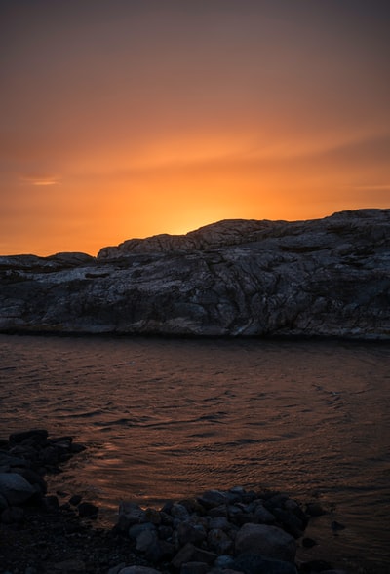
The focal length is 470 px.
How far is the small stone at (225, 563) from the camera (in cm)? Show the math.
Endpoints: (214, 561), (233, 561)
Physical span ≈ 36.2 cm
Span in the image = 233 - 214 = 19 px
Depth = focal length × physical span / span in the image = 470 × 36.2 / 19 = 895.5 cm
